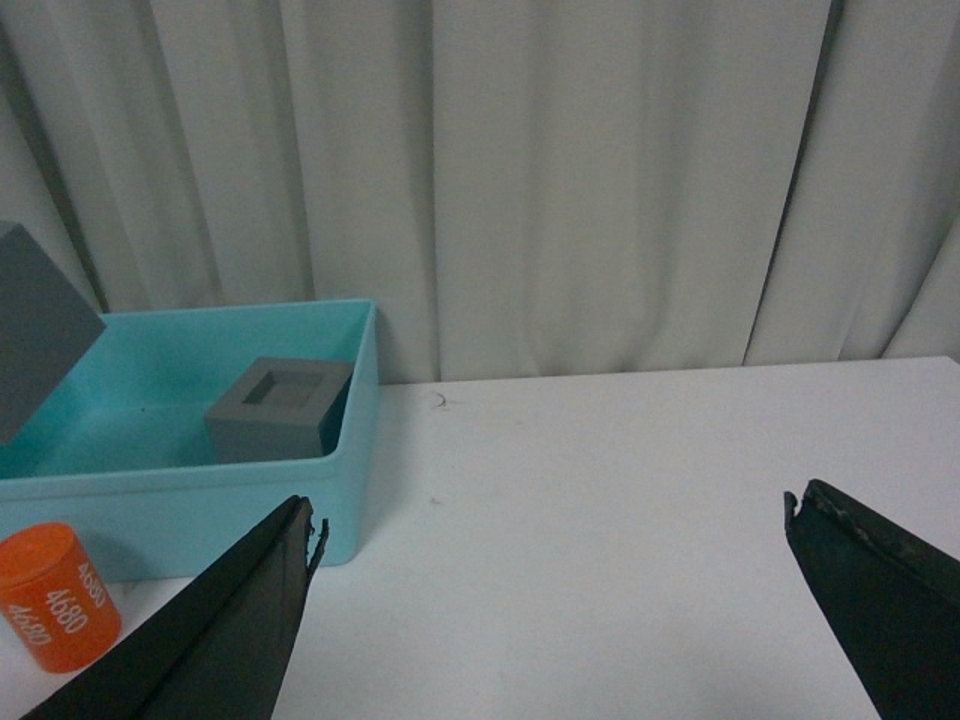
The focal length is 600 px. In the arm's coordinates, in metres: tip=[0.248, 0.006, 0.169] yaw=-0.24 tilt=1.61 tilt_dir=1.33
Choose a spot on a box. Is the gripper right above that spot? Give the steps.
Box: pixel (182, 512)
Where the gripper would land: below the image
Gap right in the image: about -0.204 m
Gap up in the image: about 0.213 m
Image right, in the arm's axes = (cos(yaw), sin(yaw)) = (cos(-0.24), sin(-0.24)) = (0.971, -0.238)
Image up, in the arm's axes = (-sin(yaw), cos(yaw)) = (0.238, 0.971)
Move = gap right * image right + gap up * image up = -0.204 * (0.971, -0.238) + 0.213 * (0.238, 0.971) = (-0.147, 0.255) m
New position = tip + move = (0.248, 0.006) + (-0.147, 0.255) = (0.101, 0.261) m
Length of the move = sqrt((-0.147)^2 + 0.255^2) = 0.294 m
Lined up (within 0.02 m)? 0.294 >= 0.02, so no
